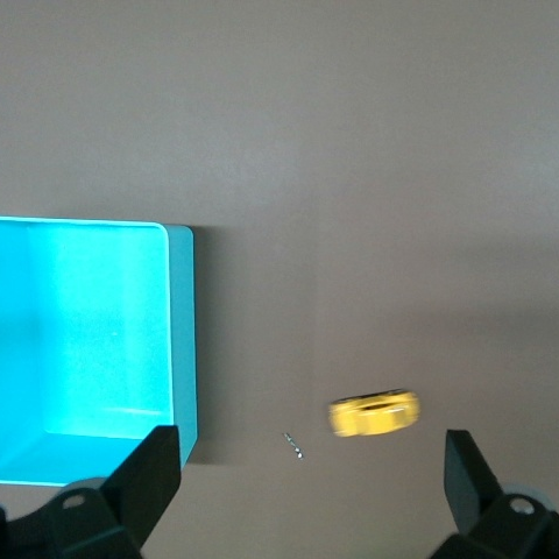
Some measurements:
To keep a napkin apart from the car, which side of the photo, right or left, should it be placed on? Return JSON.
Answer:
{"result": "left"}
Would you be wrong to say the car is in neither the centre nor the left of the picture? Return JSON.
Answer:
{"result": "no"}
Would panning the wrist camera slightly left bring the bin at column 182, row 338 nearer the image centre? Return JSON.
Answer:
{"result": "yes"}
